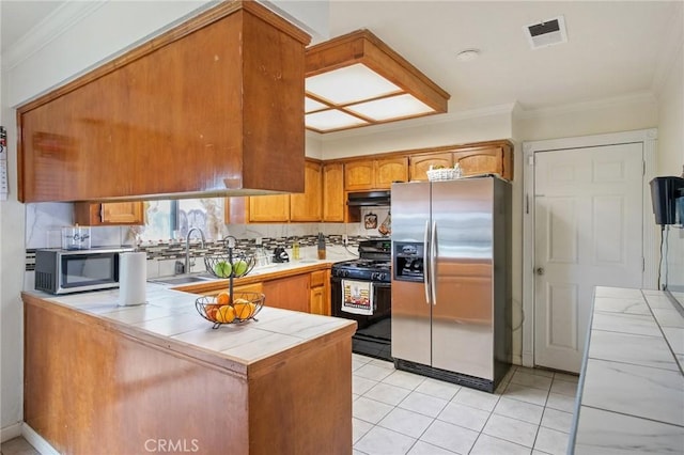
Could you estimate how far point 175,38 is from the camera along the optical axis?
1420mm

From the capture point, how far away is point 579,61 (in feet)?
8.32

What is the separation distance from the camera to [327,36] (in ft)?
5.16

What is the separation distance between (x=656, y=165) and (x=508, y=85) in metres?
1.41

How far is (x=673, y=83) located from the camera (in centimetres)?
239

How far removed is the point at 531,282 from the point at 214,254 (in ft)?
10.2

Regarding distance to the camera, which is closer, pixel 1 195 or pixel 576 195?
pixel 1 195

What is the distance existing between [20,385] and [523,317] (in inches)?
161

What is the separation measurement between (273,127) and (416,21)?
1.18 m

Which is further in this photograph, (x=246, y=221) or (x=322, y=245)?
(x=322, y=245)

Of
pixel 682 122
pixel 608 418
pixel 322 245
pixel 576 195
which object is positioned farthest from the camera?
pixel 322 245

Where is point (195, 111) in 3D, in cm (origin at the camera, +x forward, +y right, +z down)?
(136, -53, -42)

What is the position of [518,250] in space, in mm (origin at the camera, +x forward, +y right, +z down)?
(3734, 1746, 227)

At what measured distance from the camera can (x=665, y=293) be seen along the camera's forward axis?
185 cm

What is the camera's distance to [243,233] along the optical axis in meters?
4.09

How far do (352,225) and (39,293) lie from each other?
128 inches

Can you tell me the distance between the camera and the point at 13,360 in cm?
245

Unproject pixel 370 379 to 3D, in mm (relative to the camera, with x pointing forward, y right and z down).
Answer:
(3357, 251, 1352)

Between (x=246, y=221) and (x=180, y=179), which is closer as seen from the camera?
(x=180, y=179)

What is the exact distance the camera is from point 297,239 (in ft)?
15.8

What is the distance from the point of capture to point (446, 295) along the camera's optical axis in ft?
10.6

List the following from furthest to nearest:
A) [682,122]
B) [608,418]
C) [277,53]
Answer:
[682,122] > [277,53] > [608,418]

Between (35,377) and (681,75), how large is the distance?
4.24 m
